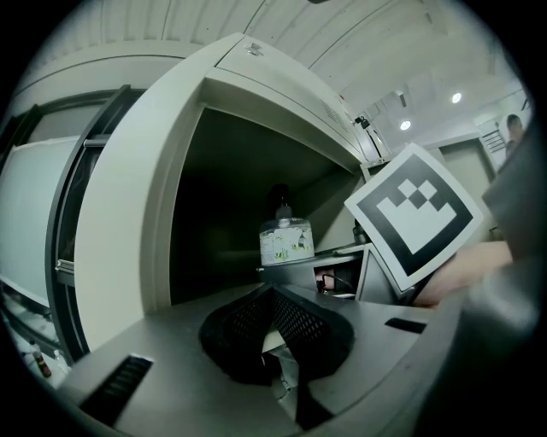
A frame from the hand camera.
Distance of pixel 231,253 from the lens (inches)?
That's 17 in.
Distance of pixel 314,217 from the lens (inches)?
That's 12 in.
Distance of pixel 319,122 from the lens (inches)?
That's 5 in.
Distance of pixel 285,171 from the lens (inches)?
That's 10 in.
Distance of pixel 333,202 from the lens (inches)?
That's 10 in.
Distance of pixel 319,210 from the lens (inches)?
That's 11 in.
